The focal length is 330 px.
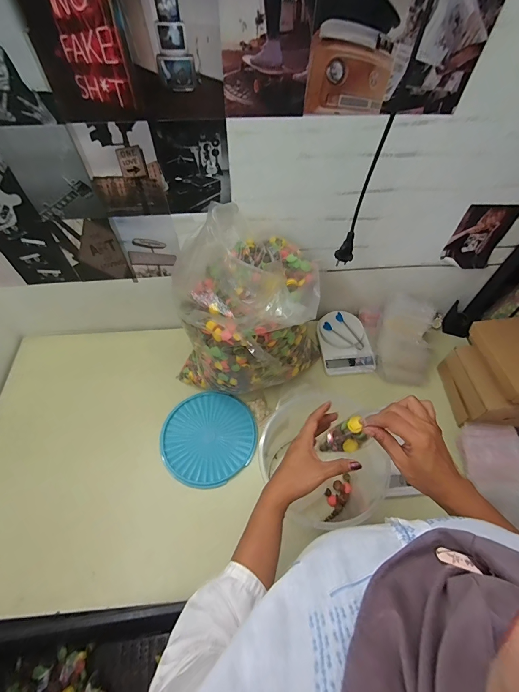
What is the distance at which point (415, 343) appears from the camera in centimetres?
75.0

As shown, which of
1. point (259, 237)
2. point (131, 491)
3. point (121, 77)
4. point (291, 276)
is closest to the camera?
point (121, 77)

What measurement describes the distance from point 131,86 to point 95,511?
2.596 feet

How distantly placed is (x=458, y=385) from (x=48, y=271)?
3.109ft

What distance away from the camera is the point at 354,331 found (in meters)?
0.85

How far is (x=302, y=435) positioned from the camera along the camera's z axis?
0.48m

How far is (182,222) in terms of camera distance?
0.64 meters

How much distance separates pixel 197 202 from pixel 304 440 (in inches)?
18.17

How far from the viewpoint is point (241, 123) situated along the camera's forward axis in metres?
0.50

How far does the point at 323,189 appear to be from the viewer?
1.996 feet

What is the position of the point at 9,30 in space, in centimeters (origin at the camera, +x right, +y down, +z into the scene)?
(-30.2, -38.1, 39.1)

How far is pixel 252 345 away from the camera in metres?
0.54

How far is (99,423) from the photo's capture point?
814 mm

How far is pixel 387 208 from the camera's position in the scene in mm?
645

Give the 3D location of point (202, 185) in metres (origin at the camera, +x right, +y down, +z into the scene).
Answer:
(-0.100, -0.284, 0.575)

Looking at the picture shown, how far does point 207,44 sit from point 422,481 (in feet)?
2.01

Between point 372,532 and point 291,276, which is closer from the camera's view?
point 372,532

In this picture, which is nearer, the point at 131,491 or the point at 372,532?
the point at 372,532

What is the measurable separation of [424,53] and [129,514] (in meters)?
0.96

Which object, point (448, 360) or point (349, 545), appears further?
point (448, 360)

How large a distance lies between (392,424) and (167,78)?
54.9 cm

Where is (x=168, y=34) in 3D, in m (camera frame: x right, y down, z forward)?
(-0.114, -0.391, 0.407)

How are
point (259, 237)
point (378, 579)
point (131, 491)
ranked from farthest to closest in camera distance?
point (131, 491), point (259, 237), point (378, 579)
